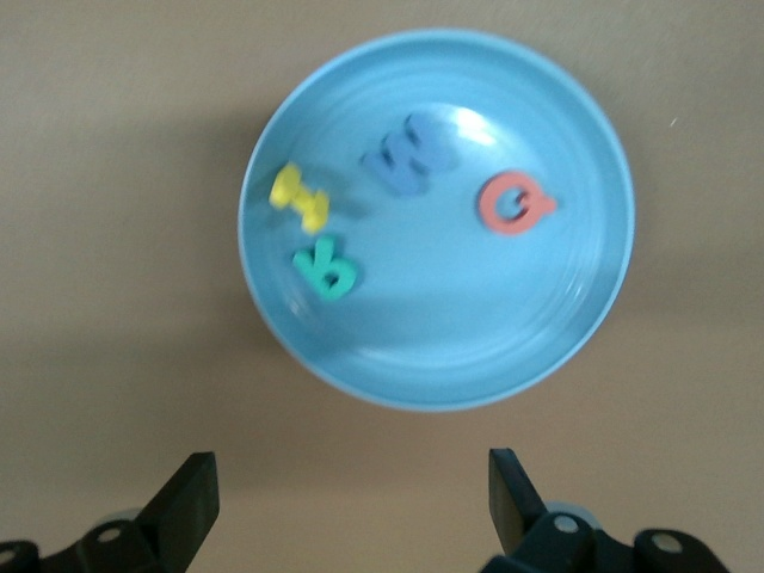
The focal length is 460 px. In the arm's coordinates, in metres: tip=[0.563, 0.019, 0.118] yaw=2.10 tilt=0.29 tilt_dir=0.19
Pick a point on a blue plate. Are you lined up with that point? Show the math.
Blue plate: pixel (460, 310)
Spot straight below the gripper: (383, 314)
Error right in the image ~ 0.045 m
Error up in the image ~ 0.003 m
Image right, in the arm's axes = (cos(yaw), sin(yaw)) = (cos(2.10), sin(2.10)) = (-0.505, 0.863)
Image up, in the arm's axes = (-sin(yaw), cos(yaw)) = (-0.863, -0.505)
Move = error right * image right + error up * image up = 0.045 * (-0.505, 0.863) + 0.003 * (-0.863, -0.505) = (-0.025, 0.037) m
Goal = tip + move = (0.563, 0.019) + (-0.025, 0.037) = (0.538, 0.056) m
Distance to move = sqrt((-0.025)**2 + 0.037**2) = 0.045 m
Lined up (within 0.02 m)? 0.045 >= 0.02, so no
